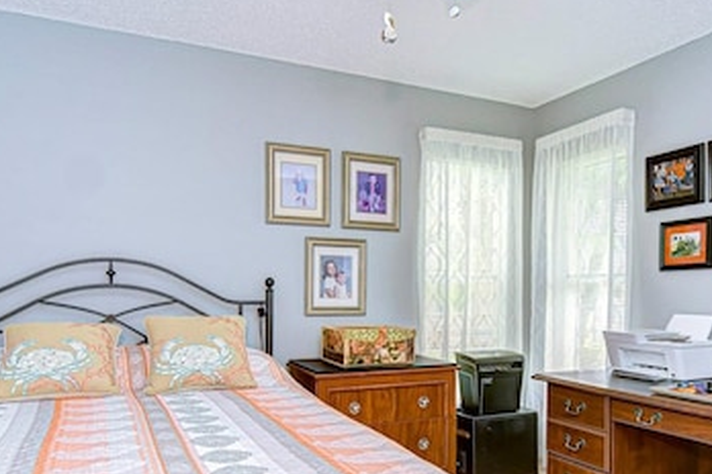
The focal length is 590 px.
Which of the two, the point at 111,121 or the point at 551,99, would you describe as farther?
the point at 551,99

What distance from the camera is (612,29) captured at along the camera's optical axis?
118 inches

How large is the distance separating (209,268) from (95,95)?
105cm

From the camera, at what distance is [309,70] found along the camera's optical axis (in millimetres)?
3781

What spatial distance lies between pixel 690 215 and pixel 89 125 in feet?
10.4

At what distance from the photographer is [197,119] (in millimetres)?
3534

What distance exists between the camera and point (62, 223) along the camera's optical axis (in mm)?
3270

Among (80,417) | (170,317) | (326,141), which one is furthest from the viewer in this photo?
(326,141)

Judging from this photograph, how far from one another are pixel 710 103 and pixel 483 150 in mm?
1528

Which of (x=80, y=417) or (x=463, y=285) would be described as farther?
(x=463, y=285)

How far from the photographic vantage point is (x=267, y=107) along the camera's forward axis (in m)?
3.67

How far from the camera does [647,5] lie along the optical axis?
272 cm

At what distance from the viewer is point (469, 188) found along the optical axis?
13.3 ft

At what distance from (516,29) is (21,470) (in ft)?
9.22

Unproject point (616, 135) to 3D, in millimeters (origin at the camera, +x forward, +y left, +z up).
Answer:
(3419, -1559, 600)

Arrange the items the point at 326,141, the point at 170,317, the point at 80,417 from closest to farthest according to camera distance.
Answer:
the point at 80,417
the point at 170,317
the point at 326,141

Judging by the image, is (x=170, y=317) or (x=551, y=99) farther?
(x=551, y=99)

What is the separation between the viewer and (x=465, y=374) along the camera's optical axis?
3.68 m

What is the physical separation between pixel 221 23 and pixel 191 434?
2.17 m

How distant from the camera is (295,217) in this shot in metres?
3.68

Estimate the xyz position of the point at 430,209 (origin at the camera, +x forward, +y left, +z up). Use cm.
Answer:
(393, -51, 18)

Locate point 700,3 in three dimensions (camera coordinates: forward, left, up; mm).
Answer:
(2658, -1596, 1077)

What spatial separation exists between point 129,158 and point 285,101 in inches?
36.6
